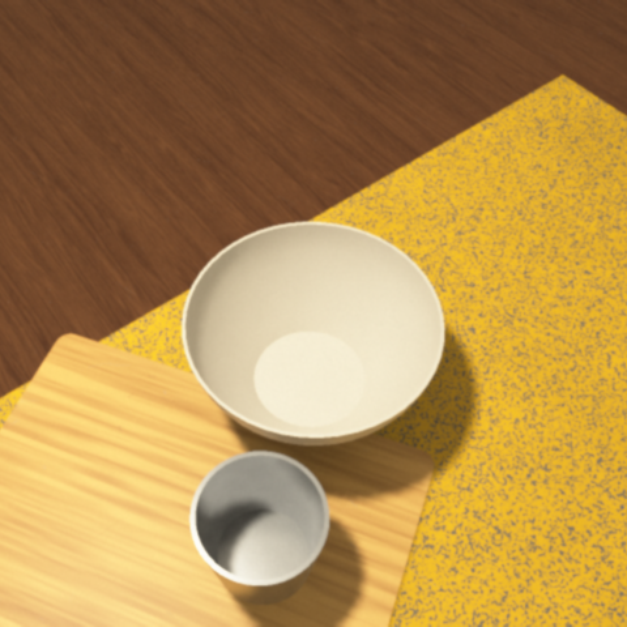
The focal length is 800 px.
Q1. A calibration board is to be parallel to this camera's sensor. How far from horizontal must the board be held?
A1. Approximately 35°

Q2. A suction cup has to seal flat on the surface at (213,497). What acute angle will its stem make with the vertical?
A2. Approximately 83°

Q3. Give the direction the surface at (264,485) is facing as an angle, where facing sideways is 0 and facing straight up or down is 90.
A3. Approximately 7°

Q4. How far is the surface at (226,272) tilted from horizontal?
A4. Approximately 71°

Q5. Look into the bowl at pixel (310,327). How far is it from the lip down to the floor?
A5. Approximately 6.9 centimeters

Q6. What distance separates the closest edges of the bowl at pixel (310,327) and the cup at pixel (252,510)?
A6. Approximately 0.9 centimeters

